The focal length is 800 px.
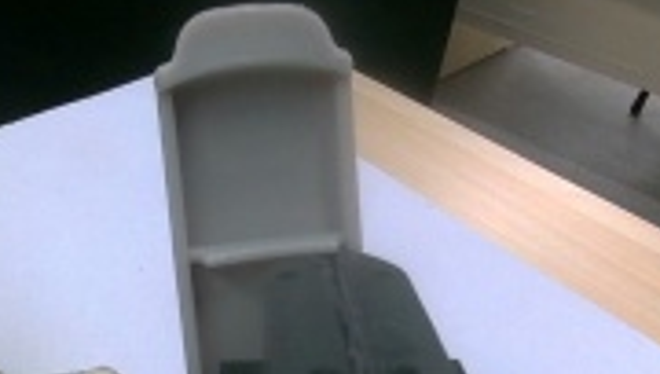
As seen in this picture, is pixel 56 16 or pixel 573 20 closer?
pixel 56 16

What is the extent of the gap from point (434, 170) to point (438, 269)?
115 millimetres

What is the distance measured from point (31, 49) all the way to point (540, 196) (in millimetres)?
532

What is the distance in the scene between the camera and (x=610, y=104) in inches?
75.45

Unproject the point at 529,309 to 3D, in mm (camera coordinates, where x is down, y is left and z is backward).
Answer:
(50, -80, -326)

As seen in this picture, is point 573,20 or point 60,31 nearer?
point 60,31

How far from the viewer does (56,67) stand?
0.79m

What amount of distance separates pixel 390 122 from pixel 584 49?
1.09 meters

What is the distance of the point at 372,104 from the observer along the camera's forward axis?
0.51m

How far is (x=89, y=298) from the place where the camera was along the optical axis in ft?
1.03

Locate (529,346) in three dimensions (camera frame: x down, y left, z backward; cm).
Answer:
(6.1, -7.6, -30.8)

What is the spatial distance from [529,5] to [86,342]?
4.472ft

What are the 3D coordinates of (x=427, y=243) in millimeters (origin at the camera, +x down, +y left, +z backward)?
(26, -42, -359)

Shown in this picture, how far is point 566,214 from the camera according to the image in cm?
42.3

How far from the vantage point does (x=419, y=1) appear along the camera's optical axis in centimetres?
124.3

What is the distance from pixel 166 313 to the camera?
31.1cm

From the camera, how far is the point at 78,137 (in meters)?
0.42

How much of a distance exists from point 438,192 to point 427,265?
0.09 m

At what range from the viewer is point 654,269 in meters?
0.39

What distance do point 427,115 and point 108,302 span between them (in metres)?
0.25
